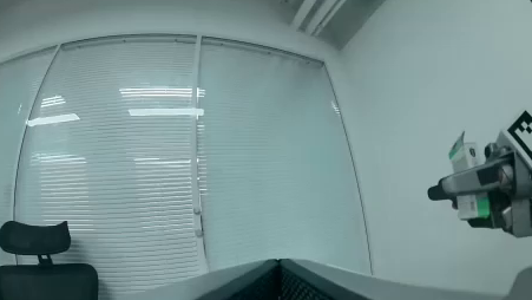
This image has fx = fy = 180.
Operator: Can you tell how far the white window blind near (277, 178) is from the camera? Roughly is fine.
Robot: 963 mm.
